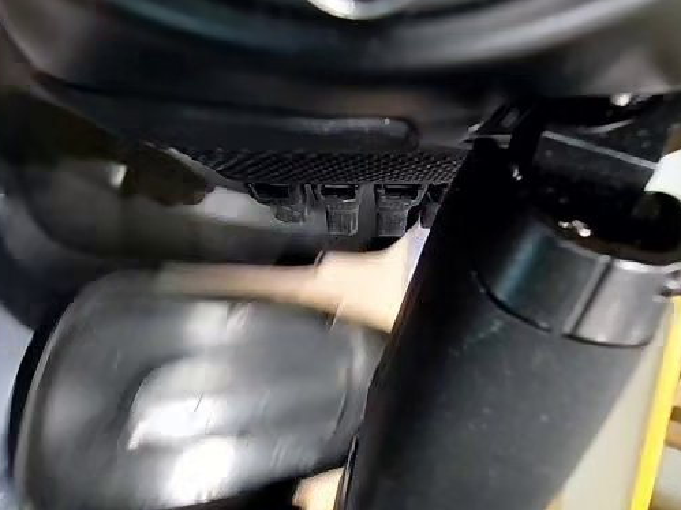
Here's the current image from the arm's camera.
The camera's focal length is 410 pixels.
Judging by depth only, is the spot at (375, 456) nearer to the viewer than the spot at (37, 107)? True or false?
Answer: true
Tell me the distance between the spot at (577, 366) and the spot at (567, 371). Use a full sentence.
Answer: The segment joining the spot at (577, 366) and the spot at (567, 371) has a length of 0.2cm.
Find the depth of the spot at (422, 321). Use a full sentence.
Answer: Along the camera's viewing axis, the spot at (422, 321) is 6.9cm out.
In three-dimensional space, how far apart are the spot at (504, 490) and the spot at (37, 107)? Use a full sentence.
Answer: Taking depth into account, the spot at (504, 490) and the spot at (37, 107) are 19.3cm apart.
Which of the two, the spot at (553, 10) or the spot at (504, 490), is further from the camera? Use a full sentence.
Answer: Of the two, the spot at (553, 10) and the spot at (504, 490), the farther is the spot at (504, 490).
